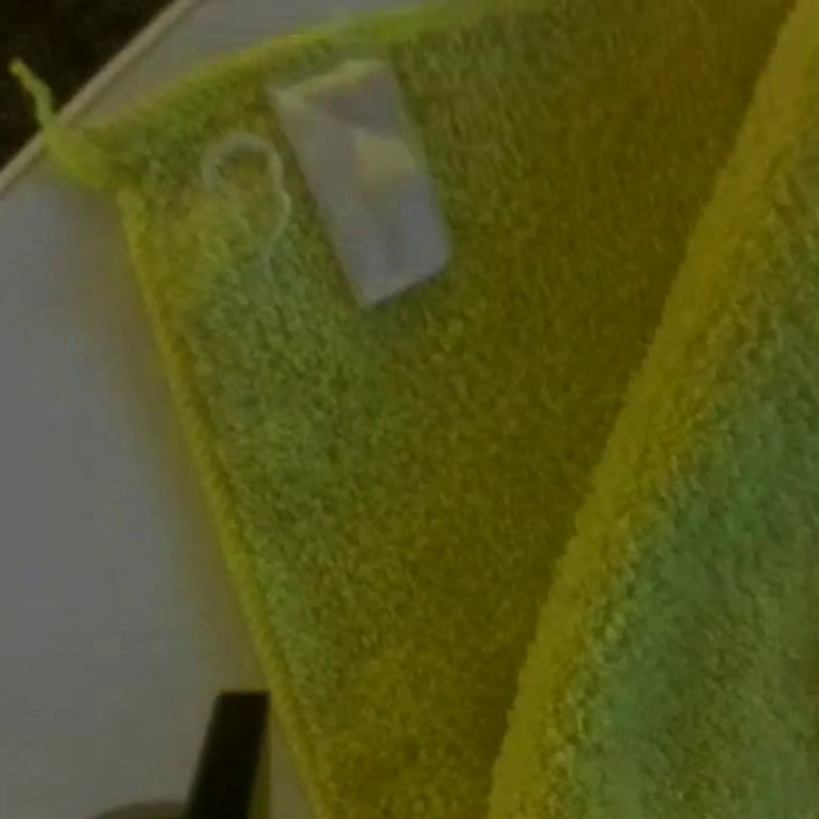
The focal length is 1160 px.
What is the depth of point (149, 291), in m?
0.20
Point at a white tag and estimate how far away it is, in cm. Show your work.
Pixel: (364, 182)
Edge pixels: (327, 71), (412, 286)
Size in pixels = sqrt((412 - 327)^2 + (286 - 71)^2) = 231 px
Real size: about 3.8 cm
Depth = focal length * real size / size in pixels = 1160 * 3.8 / 231 = 19.1 cm
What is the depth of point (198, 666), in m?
0.23
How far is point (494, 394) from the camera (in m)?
0.21
